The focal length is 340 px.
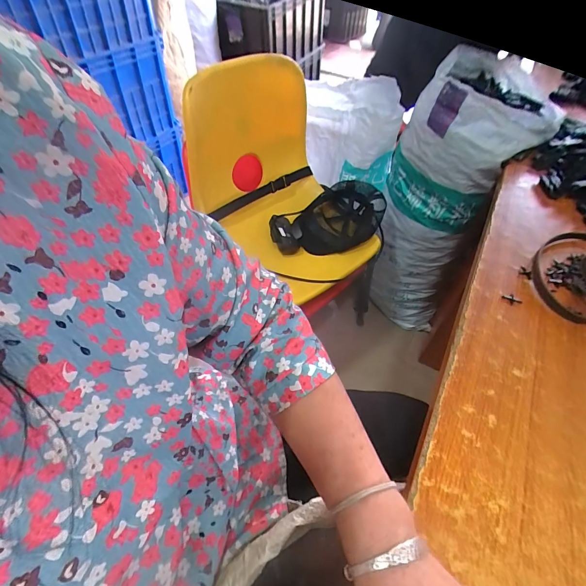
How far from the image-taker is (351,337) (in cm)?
122.3

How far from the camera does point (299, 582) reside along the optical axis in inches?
16.00

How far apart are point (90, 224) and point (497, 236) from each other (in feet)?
1.916

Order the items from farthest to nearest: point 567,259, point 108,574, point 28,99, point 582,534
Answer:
point 567,259
point 582,534
point 108,574
point 28,99

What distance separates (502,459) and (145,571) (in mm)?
323

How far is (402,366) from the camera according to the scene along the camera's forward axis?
45.25 inches

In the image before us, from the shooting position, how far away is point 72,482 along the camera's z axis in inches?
6.87

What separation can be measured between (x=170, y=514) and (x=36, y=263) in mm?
235

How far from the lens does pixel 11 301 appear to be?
13.7 cm

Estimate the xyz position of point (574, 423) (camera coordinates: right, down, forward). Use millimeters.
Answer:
(292, 136, 352)

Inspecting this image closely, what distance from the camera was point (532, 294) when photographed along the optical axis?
0.468 metres

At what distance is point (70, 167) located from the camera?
0.139 m

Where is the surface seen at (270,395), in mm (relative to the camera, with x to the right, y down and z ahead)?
(-19, 87, 290)

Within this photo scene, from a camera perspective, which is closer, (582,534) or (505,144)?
(582,534)

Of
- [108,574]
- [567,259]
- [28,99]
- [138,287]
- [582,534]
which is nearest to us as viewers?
[28,99]

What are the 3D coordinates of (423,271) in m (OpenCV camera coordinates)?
(0.370, -0.061, 0.960)

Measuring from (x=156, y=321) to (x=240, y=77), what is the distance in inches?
26.94

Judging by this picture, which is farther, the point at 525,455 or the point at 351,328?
the point at 351,328

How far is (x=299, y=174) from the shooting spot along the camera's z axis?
88.7 centimetres

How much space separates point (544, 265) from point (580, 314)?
0.305 ft

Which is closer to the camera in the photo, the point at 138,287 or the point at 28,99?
the point at 28,99

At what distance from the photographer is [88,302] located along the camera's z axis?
0.513 ft

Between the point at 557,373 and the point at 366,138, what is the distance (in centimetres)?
70.8
